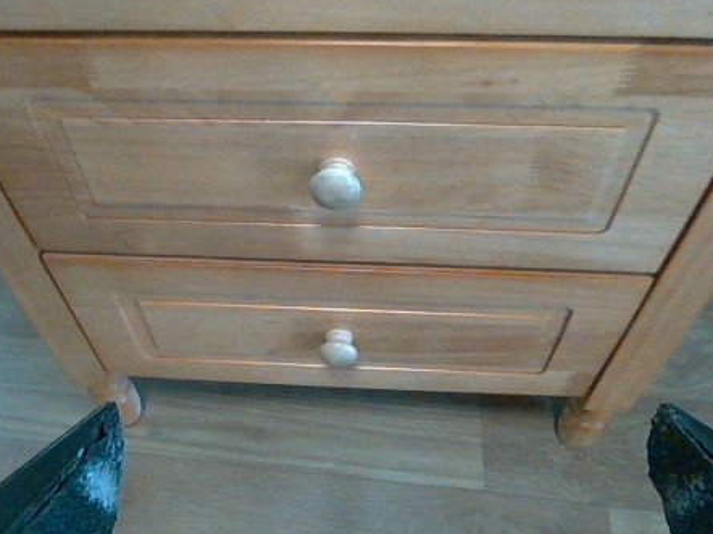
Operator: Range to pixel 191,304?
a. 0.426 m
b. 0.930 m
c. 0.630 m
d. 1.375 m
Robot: a
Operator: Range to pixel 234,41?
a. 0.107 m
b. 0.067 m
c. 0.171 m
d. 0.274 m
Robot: d
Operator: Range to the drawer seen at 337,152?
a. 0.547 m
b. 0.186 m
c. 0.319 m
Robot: c
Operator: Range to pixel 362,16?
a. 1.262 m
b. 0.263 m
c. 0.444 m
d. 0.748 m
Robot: b
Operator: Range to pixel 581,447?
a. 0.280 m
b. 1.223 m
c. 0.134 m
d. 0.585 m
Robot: d
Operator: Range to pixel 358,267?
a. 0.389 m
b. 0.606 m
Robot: a
